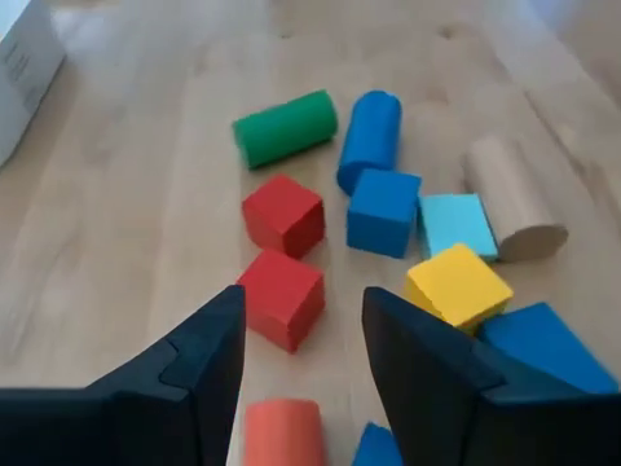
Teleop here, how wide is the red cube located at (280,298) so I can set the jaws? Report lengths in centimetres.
3.9cm
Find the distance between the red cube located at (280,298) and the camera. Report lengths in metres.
0.175m
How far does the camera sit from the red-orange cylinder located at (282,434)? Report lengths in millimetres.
145mm
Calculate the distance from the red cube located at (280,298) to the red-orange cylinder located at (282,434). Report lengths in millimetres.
52mm
